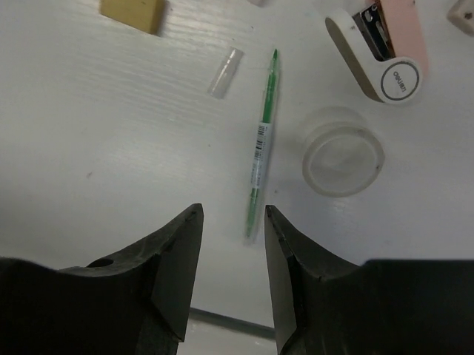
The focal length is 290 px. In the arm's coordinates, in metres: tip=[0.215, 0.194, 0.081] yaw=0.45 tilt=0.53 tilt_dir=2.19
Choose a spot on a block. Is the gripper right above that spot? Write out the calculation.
Block: pixel (142, 15)
Going straight down, the gripper lands at: (245, 169)
Error right in the image: about -0.060 m
Error up in the image: about 0.100 m
Image right, in the arm's axes = (cos(yaw), sin(yaw)) = (cos(0.45), sin(0.45)) = (0.900, 0.435)
Image up, in the arm's axes = (-sin(yaw), cos(yaw)) = (-0.435, 0.900)
Move = error right * image right + error up * image up = -0.060 * (0.900, 0.435) + 0.100 * (-0.435, 0.900) = (-0.098, 0.064) m
New position = tip + move = (0.215, 0.194) + (-0.098, 0.064) = (0.117, 0.258) m
Length of the move = sqrt((-0.098)^2 + 0.064^2) = 0.117 m
Lined up (within 0.02 m)? 0.117 >= 0.02, so no
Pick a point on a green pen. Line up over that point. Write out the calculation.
Green pen: pixel (264, 138)
Going straight down, the gripper lands at: (245, 169)
Error right in the image: about 0.013 m
Error up in the image: about 0.024 m
Image right, in the arm's axes = (cos(yaw), sin(yaw)) = (cos(0.45), sin(0.45)) = (0.900, 0.435)
Image up, in the arm's axes = (-sin(yaw), cos(yaw)) = (-0.435, 0.900)
Move = error right * image right + error up * image up = 0.013 * (0.900, 0.435) + 0.024 * (-0.435, 0.900) = (0.001, 0.027) m
New position = tip + move = (0.215, 0.194) + (0.001, 0.027) = (0.216, 0.221) m
Length of the move = sqrt(0.001^2 + 0.027^2) = 0.027 m
Lined up before the move (within 0.02 m)? 0.027 >= 0.02, so no
